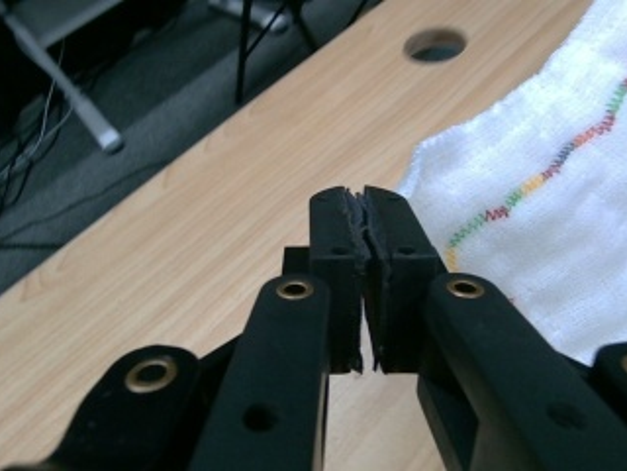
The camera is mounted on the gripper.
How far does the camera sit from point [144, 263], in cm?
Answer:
It's roughly 28.3 centimeters from the lens.
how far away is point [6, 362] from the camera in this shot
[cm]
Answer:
26.4 centimeters.
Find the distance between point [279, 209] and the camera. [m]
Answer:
It's 0.282 meters away.
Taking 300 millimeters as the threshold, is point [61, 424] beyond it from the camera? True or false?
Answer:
False.
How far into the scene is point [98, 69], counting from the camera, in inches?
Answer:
Its depth is about 72.6 inches.
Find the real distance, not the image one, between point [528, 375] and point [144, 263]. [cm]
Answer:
Estimated: 26.7 centimeters.
